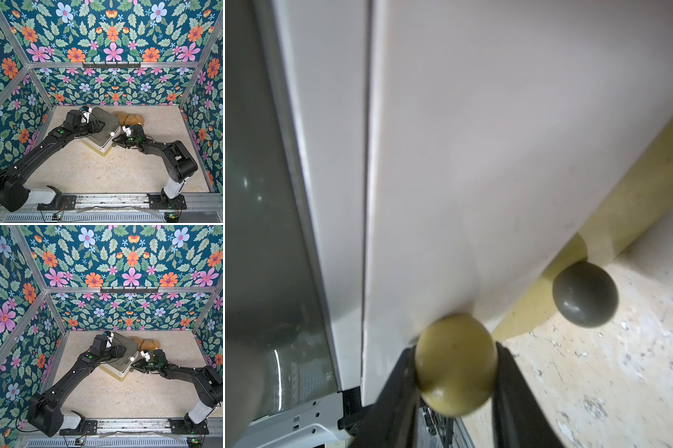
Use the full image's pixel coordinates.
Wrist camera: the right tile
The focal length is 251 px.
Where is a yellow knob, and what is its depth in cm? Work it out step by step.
Location: (455, 364)
Opposite edges: (416, 373), (497, 356)
Apparent size = √((497 - 416)² + (373 - 356)²) = 83 px
Physical size ≈ 2.6 cm
Distance = focal length × physical size / apparent size = 251 × 2.6 / 83 = 7.9 cm
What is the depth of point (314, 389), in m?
0.119
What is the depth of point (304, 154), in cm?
4.2
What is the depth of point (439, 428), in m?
0.402
